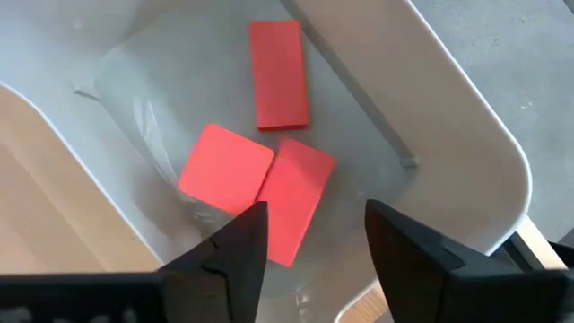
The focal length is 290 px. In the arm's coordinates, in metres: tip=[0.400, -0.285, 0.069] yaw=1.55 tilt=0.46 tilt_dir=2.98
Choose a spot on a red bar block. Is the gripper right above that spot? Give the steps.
Red bar block: pixel (303, 166)
Where the gripper would land: (307, 206)
Gap right in the image ≈ -0.002 m
Gap up in the image ≈ 0.021 m
Image right, in the arm's axes = (cos(yaw), sin(yaw)) = (cos(1.55), sin(1.55)) = (0.021, 1.000)
Image up, in the arm's axes = (-sin(yaw), cos(yaw)) = (-1.000, 0.021)
Move = gap right × image right + gap up × image up = -0.002 × (0.021, 1.000) + 0.021 × (-1.000, 0.021) = (-0.021, -0.002) m
Goal = tip + move = (0.400, -0.285) + (-0.021, -0.002) = (0.379, -0.287) m
Distance to move = √((-0.021)² + (-0.002)²) = 0.021 m
Lined up (within 0.02 m)? 0.021 ≥ 0.02, so no
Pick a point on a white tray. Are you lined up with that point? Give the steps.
White tray: pixel (401, 112)
Where the gripper would land: (307, 206)
Gap right in the image ≈ 0.050 m
Gap up in the image ≈ 0.050 m
Image right, in the arm's axes = (cos(yaw), sin(yaw)) = (cos(1.55), sin(1.55)) = (0.021, 1.000)
Image up, in the arm's axes = (-sin(yaw), cos(yaw)) = (-1.000, 0.021)
Move = gap right × image right + gap up × image up = 0.050 × (0.021, 1.000) + 0.050 × (-1.000, 0.021) = (-0.049, 0.051) m
Goal = tip + move = (0.400, -0.285) + (-0.049, 0.051) = (0.351, -0.234) m
Distance to move = √((-0.049)² + 0.051²) = 0.071 m
Lined up (within 0.02 m)? 0.071 ≥ 0.02, so no
